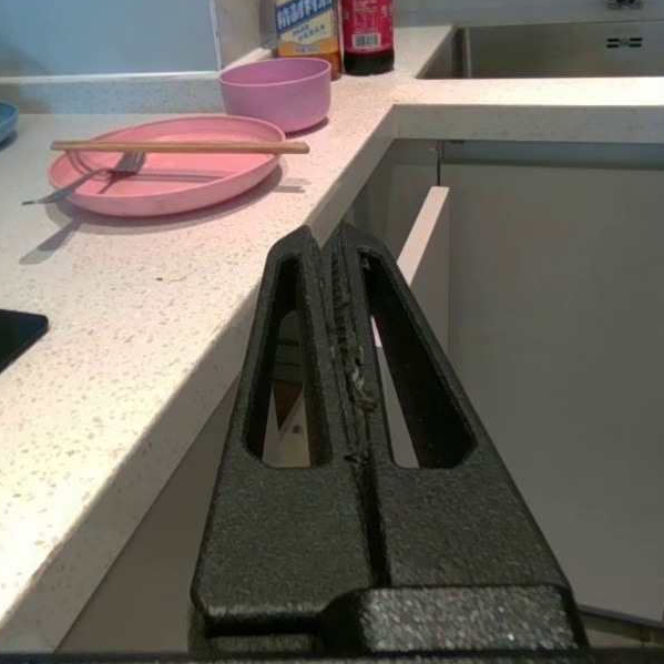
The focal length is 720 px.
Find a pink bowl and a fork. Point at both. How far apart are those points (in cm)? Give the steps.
Pink bowl: pixel (274, 89), depth ≈ 68.5 cm
Fork: pixel (131, 161), depth ≈ 66.2 cm
Offset across the image ≈ 15.0 cm
Depth offset = 68.5 - 66.2 = 2.3 cm
Distance = √(offset across the image² + depth offset²) = √(15.0² + 2.3²) = 15.2 cm
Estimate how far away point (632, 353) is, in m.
0.852
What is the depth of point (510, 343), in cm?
90.3
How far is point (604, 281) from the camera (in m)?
0.822
